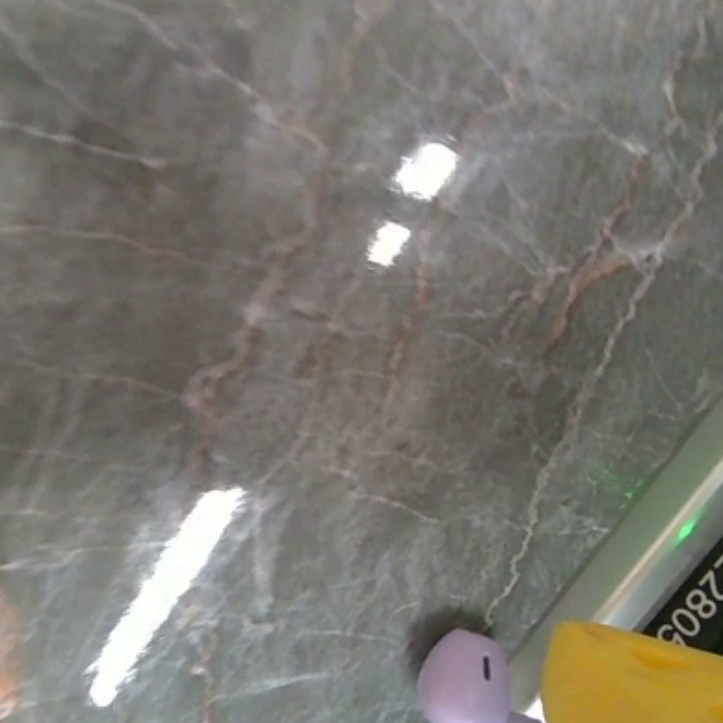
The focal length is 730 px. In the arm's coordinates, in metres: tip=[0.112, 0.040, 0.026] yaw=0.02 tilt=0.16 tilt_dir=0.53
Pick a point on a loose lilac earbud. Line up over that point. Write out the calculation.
Loose lilac earbud: pixel (476, 690)
Where the gripper would land: (242, 571)
Error right in the picture ~ 0.036 m
Error up in the picture ~ -0.020 m
Picture right, in the arm's axes = (cos(yaw), sin(yaw)) = (cos(0.02), sin(0.02)) = (1.000, 0.020)
Picture up, in the arm's axes = (-sin(yaw), cos(yaw)) = (-0.020, 1.000)
Move = error right * picture right + error up * picture up = 0.036 * (1.000, 0.020) + (-0.020) * (-0.020, 1.000) = (0.036, -0.019) m
New position = tip + move = (0.112, 0.040) + (0.036, -0.019) = (0.148, 0.021) m
Length of the move = sqrt(0.036**2 + (-0.019)**2) = 0.041 m
Lined up already (within 0.02 m)? 0.041 >= 0.02, so no
